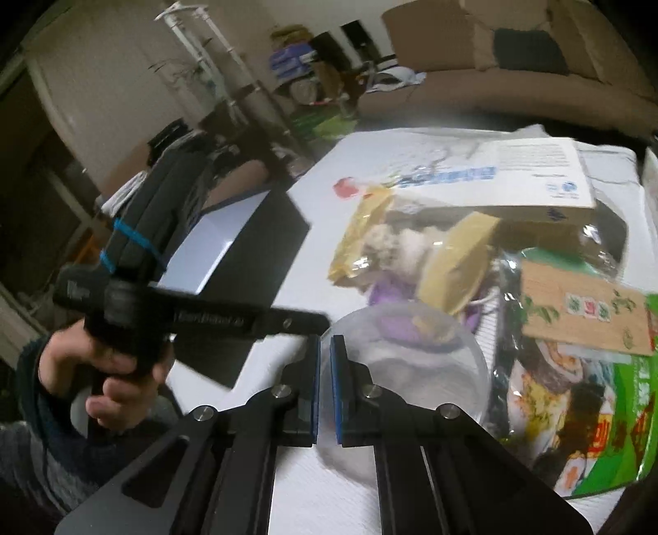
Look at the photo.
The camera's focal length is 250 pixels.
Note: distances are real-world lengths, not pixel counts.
<question>dist the spot at [205, 222] to the spot at [433, 226]?</question>
<answer>54.8 cm</answer>
<question>Could you tell me how far apart the spot at [414, 282] and the spot at [355, 107] really are?</question>
<answer>132.3 cm</answer>
<question>What is the distance between the camera and the spot at [414, 282]?</question>
<answer>22.4 cm</answer>
<question>Does the spot at [310, 200] or the spot at [355, 107] sit farther from the camera?</question>
<answer>The spot at [355, 107]</answer>
<question>distance from camera to the spot at [205, 222]?</question>
<answer>59.0 cm</answer>
<question>Please verify whether the lens is less than 10 cm from the spot at [433, 226].</question>
<answer>No</answer>
<question>Estimate the camera's range to the spot at [183, 92].</question>
<answer>117.8 cm</answer>
